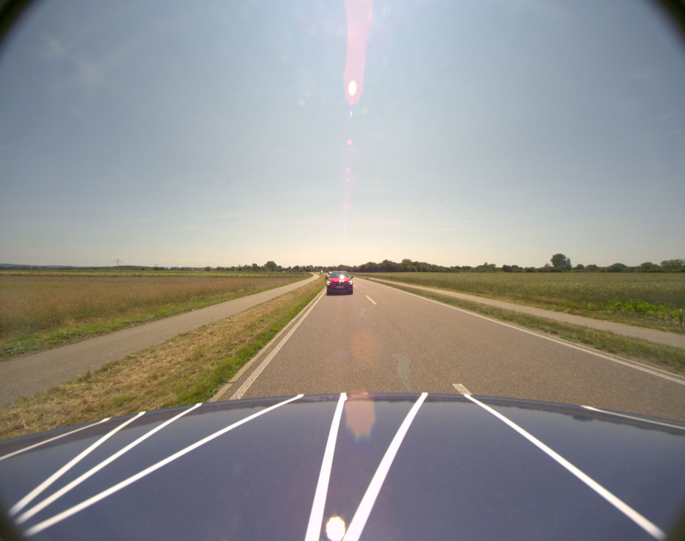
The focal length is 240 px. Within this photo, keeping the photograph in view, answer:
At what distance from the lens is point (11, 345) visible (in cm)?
624

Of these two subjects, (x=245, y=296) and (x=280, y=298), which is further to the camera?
(x=245, y=296)

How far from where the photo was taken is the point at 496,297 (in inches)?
699

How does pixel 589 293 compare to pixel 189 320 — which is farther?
pixel 589 293

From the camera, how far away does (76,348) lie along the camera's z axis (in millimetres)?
6735

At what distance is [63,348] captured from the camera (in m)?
6.65

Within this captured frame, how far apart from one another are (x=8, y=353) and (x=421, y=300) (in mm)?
13969

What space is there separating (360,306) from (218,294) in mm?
11886

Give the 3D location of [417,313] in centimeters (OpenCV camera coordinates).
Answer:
(277, 151, 910)

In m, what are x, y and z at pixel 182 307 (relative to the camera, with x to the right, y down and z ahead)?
(-8.68, 1.83, 12.91)

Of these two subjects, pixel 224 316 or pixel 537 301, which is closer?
pixel 224 316

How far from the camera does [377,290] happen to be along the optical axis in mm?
19359

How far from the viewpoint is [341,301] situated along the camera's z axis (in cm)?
1327

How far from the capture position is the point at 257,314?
1057 cm

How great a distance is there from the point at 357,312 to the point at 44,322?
10179mm

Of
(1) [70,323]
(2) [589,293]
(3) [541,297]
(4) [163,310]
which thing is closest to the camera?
(1) [70,323]

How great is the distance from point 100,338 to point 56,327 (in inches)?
74.2

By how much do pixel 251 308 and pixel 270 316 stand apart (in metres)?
4.28

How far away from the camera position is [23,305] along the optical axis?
801 centimetres

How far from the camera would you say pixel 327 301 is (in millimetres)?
13426

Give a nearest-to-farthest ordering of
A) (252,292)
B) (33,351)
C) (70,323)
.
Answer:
(33,351)
(70,323)
(252,292)

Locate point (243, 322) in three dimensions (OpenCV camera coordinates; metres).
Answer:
(-3.72, 1.83, 8.88)

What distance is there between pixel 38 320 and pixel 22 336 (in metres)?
0.69
